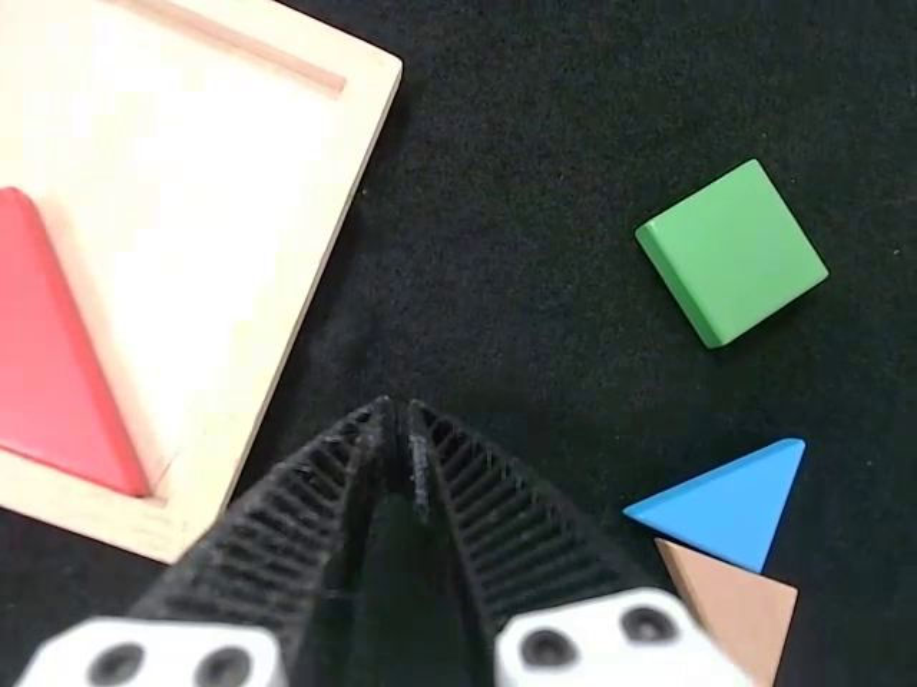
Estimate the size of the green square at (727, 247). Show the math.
Actual size ≈ 3.6 cm
Endpoints: (693, 194), (771, 314)
Size in pixels = √((771 - 693)² + (314 - 194)²) = 143 px
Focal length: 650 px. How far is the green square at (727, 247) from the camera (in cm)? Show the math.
Distance from the camera = focal length · actual size / size in pixels = 650 · 3.6 / 143 = 16.4 cm
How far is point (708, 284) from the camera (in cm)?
16.0
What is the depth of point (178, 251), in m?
0.148
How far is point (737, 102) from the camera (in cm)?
17.9
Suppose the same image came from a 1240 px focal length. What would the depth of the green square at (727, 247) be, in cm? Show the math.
Distance from the camera = focal length · actual size / size in pixels = 1240 · 3.6 / 143 = 31.2 cm
